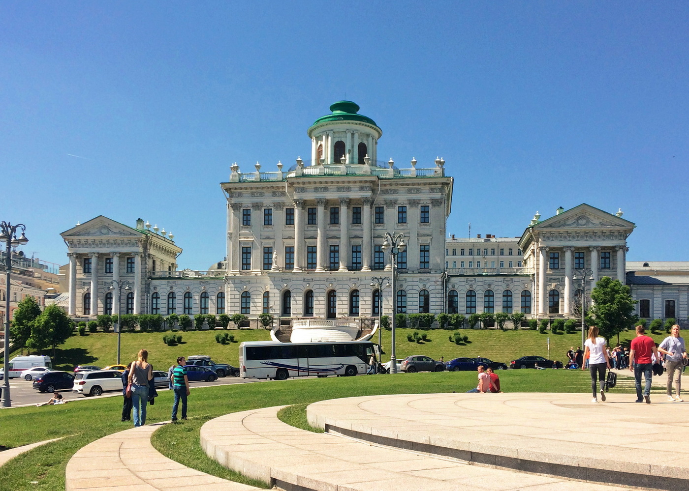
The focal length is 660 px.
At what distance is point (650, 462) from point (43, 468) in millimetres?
9630

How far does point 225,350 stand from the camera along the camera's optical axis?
66500 mm

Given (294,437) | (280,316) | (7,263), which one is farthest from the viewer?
(280,316)

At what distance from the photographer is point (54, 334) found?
69.0m

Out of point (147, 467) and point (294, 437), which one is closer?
point (147, 467)

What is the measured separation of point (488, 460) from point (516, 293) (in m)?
71.7

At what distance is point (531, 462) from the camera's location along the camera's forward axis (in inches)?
329

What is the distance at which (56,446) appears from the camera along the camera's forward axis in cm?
1383

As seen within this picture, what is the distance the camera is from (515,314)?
73.3 m

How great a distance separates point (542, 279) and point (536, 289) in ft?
5.20

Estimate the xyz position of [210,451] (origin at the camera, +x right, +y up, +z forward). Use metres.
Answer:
(-2.20, -3.39, 10.86)

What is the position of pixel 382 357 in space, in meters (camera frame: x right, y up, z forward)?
(3.51, -10.41, 61.66)

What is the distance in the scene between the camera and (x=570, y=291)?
7481 centimetres

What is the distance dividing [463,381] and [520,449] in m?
23.2

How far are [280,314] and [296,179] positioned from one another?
15.8 m

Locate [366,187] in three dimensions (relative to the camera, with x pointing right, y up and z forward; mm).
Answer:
(2573, 6616, 76000)

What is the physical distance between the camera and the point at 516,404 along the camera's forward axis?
16.5m

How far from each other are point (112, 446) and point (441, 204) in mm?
67262

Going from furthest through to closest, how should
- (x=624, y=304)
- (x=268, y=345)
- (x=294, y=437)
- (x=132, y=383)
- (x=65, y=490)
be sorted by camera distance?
(x=624, y=304)
(x=268, y=345)
(x=132, y=383)
(x=294, y=437)
(x=65, y=490)

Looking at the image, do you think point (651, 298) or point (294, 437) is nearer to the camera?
point (294, 437)

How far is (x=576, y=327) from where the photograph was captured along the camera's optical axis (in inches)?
2815

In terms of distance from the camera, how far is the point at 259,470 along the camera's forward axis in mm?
8953

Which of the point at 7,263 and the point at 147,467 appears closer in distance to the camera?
the point at 147,467
